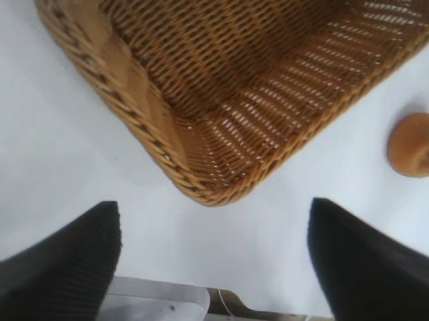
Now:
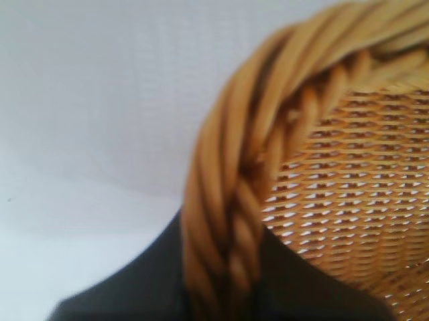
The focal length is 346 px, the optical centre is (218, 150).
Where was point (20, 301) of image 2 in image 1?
out of view
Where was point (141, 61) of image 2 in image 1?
out of view
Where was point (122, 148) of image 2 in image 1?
out of view
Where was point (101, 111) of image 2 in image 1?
out of view
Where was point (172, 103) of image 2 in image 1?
out of view
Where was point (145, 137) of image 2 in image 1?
out of view
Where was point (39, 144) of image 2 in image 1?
out of view
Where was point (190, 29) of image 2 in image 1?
out of view
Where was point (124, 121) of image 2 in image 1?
out of view
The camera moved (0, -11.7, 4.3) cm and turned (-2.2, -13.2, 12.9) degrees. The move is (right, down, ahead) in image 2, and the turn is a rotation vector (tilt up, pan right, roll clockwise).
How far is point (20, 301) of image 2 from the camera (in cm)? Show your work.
Same point in image 1: out of view, so can't triangulate
Depth: about 21.7 cm
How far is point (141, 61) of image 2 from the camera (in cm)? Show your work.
Same point in image 1: out of view, so can't triangulate
Depth: about 19.6 cm
